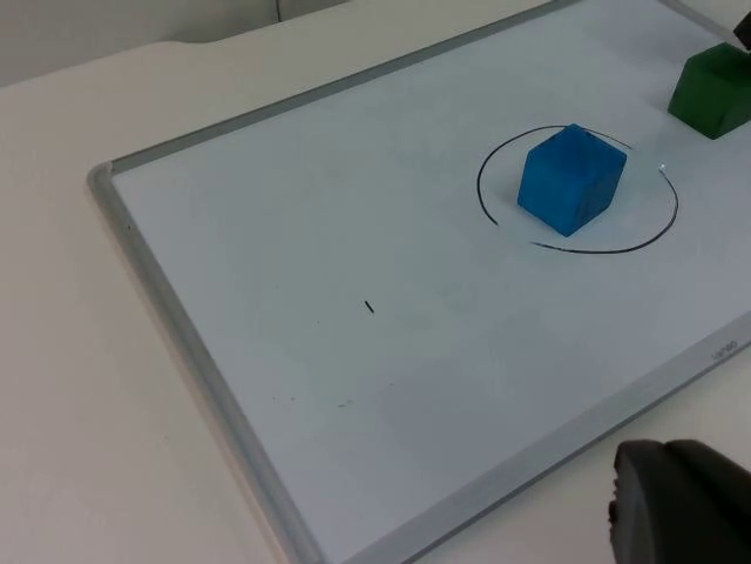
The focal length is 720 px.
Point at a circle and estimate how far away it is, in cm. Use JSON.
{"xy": [493, 213], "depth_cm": 53.8}
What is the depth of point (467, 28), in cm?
71.1
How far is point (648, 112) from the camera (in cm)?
61.6
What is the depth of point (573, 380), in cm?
44.5
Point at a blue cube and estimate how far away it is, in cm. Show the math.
Position in the image: (572, 178)
Endpoints: (543, 222), (595, 134)
Size in the image = sqrt((595 - 543)^2 + (222 - 134)^2) = 102 px
True size: about 7.0 cm
Depth = focal length * true size / size in the image = 720 * 7.0 / 102 = 49.4 cm
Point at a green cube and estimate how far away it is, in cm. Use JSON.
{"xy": [712, 89], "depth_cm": 56.9}
